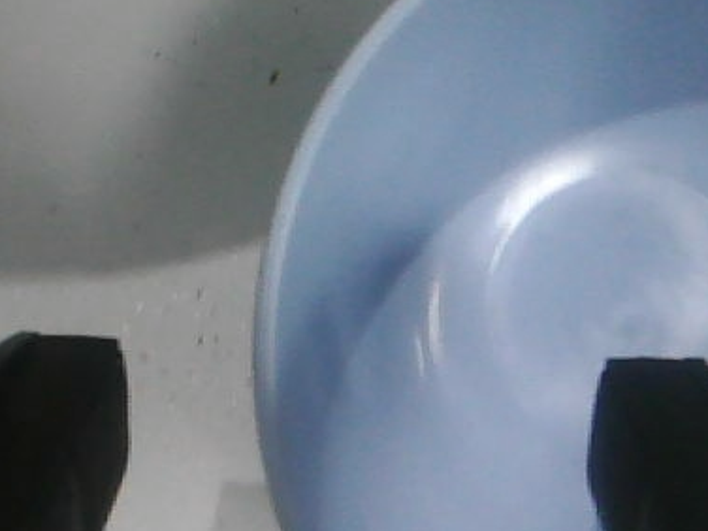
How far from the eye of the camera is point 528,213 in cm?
19.3

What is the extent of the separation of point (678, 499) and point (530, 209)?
0.112 metres

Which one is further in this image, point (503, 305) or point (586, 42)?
point (503, 305)

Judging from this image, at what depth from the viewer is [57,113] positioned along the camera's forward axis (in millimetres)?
193

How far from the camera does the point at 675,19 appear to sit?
167mm

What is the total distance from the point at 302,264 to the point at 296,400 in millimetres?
20

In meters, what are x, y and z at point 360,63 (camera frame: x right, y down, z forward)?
(0.001, -0.030, 0.135)

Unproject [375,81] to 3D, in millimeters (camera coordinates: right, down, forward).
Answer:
(3, -28, 141)

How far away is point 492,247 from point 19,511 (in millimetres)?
127

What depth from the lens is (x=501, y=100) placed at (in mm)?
172

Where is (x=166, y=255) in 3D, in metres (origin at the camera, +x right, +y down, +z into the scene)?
(-0.039, -0.002, 0.193)

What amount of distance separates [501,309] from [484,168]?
30 millimetres

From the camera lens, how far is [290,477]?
0.442 feet

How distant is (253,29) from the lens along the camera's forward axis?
193mm

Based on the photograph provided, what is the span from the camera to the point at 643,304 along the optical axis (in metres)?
0.194

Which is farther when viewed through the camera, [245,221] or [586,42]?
[245,221]

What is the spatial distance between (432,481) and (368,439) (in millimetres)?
18

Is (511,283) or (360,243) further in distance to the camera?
(511,283)

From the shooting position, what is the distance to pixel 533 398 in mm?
193

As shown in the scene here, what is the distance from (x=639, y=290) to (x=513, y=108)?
0.161ft

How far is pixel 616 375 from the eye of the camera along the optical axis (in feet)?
0.348
